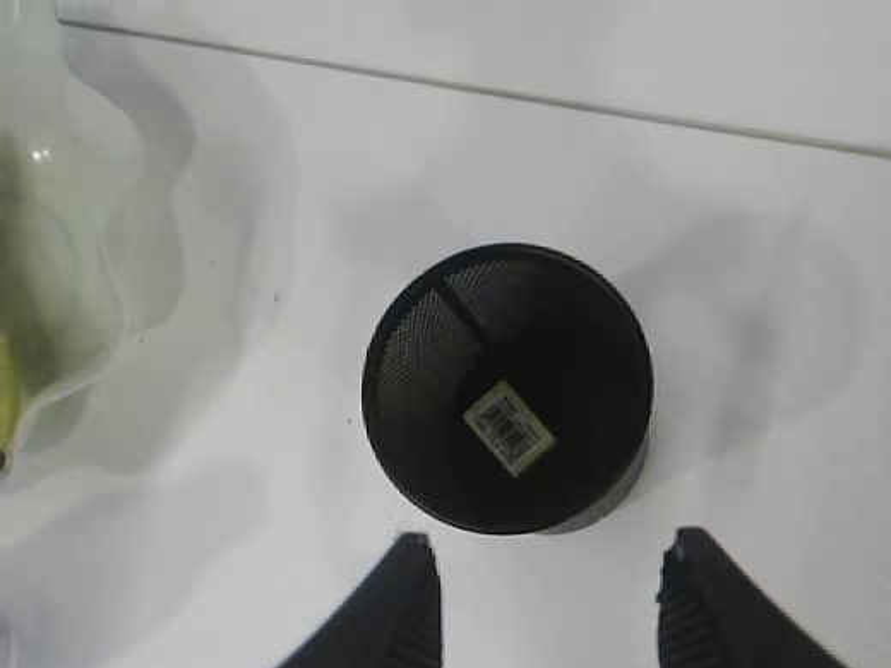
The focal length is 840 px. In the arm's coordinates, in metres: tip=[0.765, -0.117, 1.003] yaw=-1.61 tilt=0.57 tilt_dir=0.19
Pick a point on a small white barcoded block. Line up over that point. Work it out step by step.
Small white barcoded block: pixel (511, 430)
Where the gripper would land: (612, 510)
Offset right in the image ≈ -0.038 m
Offset up in the image ≈ 0.032 m
Image right, in the arm's axes = (cos(yaw), sin(yaw)) = (cos(-1.61), sin(-1.61)) = (-0.039, -0.999)
Image up, in the arm's axes = (-sin(yaw), cos(yaw)) = (0.999, -0.039)
Move = offset right × image right + offset up × image up = -0.038 × (-0.039, -0.999) + 0.032 × (0.999, -0.039) = (0.033, 0.037) m
Target = tip + move = (0.765, -0.117) + (0.033, 0.037) = (0.798, -0.080) m
Distance to move = √(0.033² + 0.037²) = 0.050 m
Lined up before the move (within 0.02 m)? 0.050 ≥ 0.02, so no
